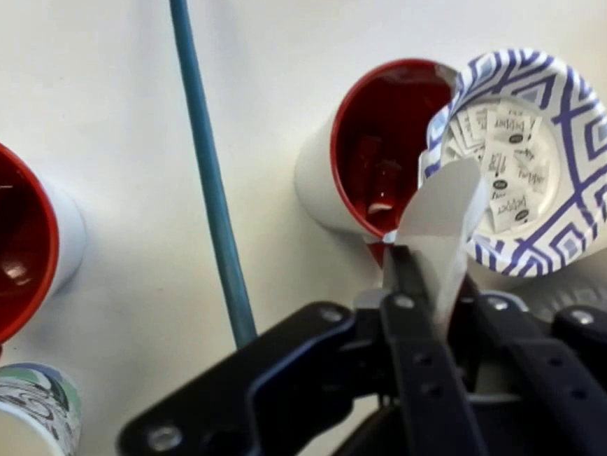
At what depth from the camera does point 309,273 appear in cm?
33.7

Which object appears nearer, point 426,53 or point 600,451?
point 600,451

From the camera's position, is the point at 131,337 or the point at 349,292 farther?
the point at 349,292

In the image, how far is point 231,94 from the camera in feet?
1.064

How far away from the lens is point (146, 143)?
31.2cm

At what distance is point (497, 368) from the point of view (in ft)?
0.348

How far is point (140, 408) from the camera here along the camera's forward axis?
310mm

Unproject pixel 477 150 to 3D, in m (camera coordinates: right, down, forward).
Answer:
(0.123, -0.054, 0.358)

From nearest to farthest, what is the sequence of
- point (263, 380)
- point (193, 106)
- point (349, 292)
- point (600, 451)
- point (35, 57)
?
point (600, 451), point (263, 380), point (193, 106), point (35, 57), point (349, 292)

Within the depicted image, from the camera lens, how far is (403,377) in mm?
91

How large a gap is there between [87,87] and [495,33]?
0.920 feet

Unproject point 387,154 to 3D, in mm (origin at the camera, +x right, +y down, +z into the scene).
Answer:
(54, -47, 327)

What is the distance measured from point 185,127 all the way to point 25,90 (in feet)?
0.290

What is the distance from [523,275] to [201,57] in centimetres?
25.0

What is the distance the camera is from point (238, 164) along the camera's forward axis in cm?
32.5

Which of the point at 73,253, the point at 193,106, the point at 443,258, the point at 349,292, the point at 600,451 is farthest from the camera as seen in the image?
the point at 349,292

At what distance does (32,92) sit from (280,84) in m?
0.143

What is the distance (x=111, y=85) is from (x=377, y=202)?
174 millimetres

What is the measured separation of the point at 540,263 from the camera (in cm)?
33.9

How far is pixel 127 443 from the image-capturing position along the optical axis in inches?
3.21

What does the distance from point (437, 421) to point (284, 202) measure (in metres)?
0.261

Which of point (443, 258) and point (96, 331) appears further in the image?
point (96, 331)

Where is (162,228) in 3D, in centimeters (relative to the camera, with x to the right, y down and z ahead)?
(-8.5, 0.0, 31.4)
